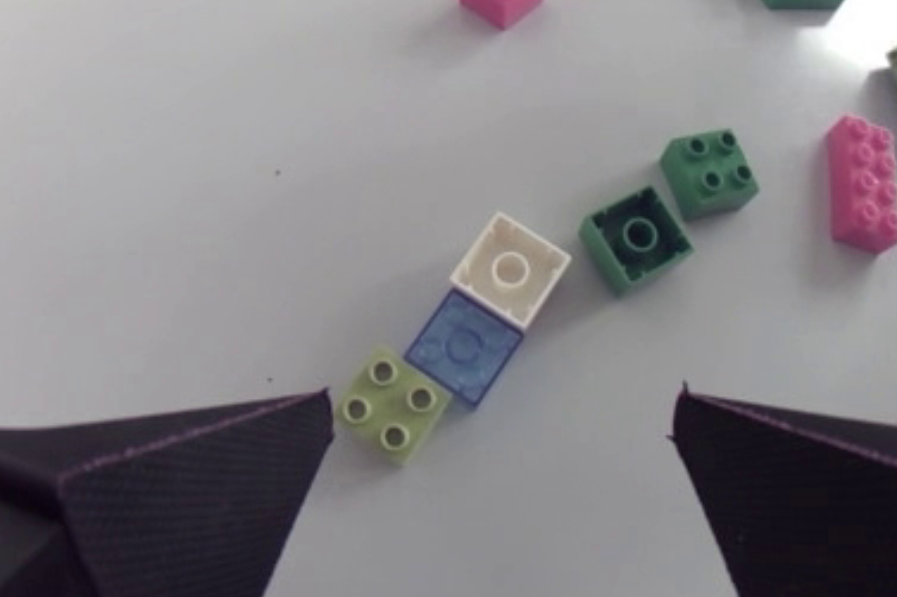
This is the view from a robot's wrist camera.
If I'm looking through this camera, how far away is the blue brick near (465, 346)? Tell me briefly.
Answer:
Maybe 185 mm.
How wide is the blue brick near (465, 346) from the gripper's point of view? Tell me briefly.
Answer:
31 mm wide.
